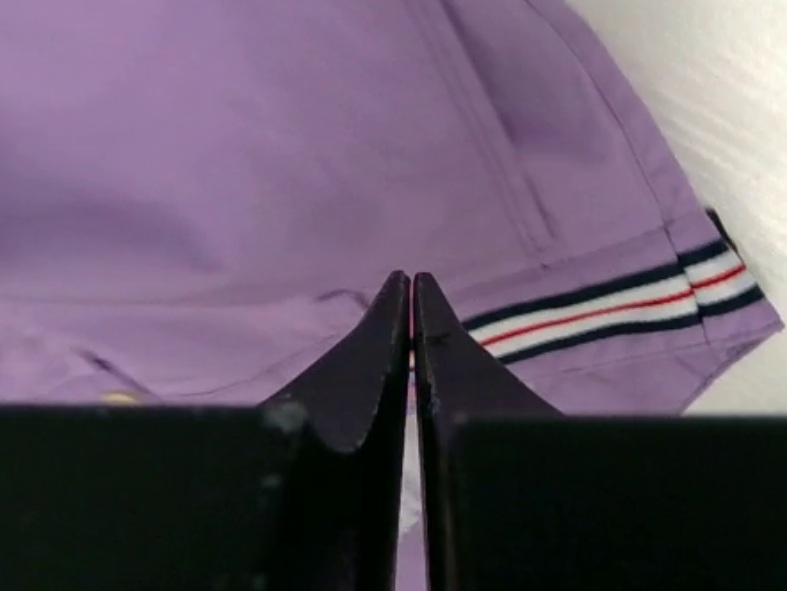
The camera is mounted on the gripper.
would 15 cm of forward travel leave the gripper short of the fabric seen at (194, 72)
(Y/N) N.
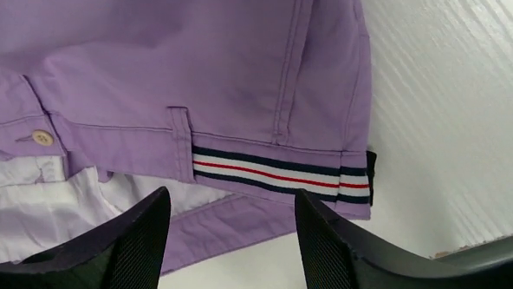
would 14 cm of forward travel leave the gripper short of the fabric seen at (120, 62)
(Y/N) N.
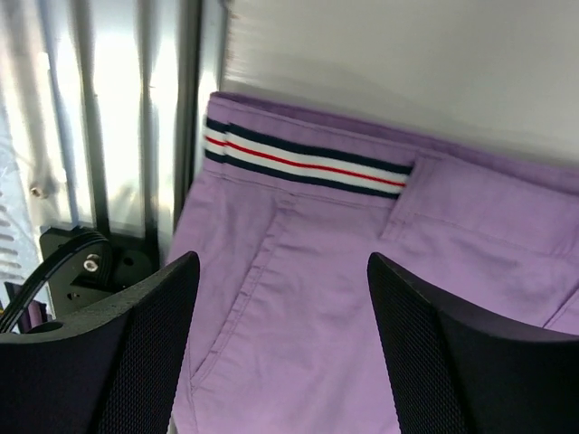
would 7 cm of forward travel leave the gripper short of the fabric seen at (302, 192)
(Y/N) N.
